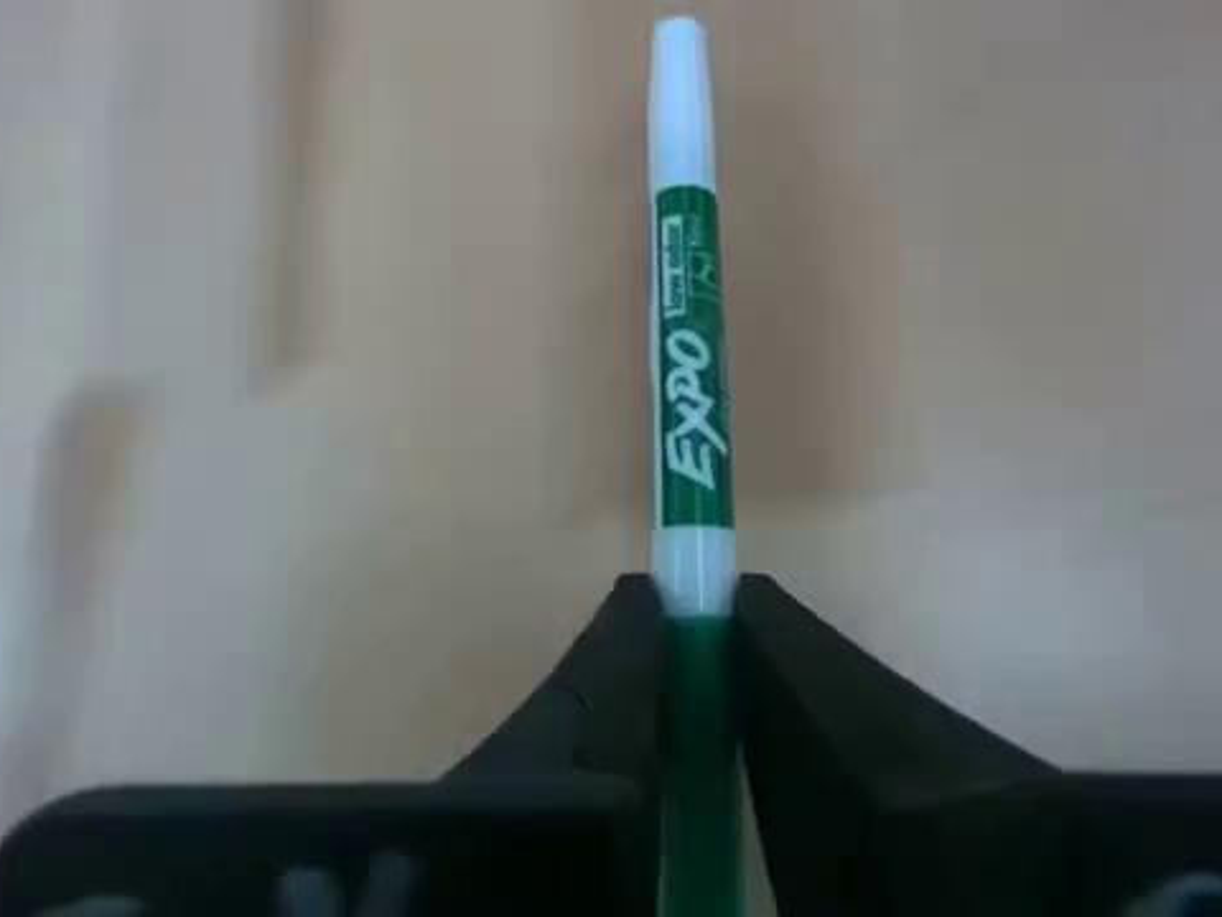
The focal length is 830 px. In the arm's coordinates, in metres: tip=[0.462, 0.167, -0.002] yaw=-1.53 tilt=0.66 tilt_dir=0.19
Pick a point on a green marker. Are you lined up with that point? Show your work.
Green marker: pixel (696, 543)
Going straight down, the gripper lands at: (697, 606)
Error right in the picture ≈ 0.000 m
Error up in the picture ≈ 0.005 m
Picture right, in the arm's axes = (cos(yaw), sin(yaw)) = (cos(-1.53), sin(-1.53)) = (0.041, -0.999)
Picture up, in the arm's axes = (-sin(yaw), cos(yaw)) = (0.999, 0.041)
Move = error right · picture right + error up · picture up = 0.000 · (0.041, -0.999) + 0.005 · (0.999, 0.041) = (0.005, 0.000) m
Goal = tip + move = (0.462, 0.167) + (0.005, 0.000) = (0.467, 0.167) m
Length of the move = √(0.005² + 0.000²) = 0.005 m
Lined up (within 0.02 m)? 0.005 < 0.02, so yes
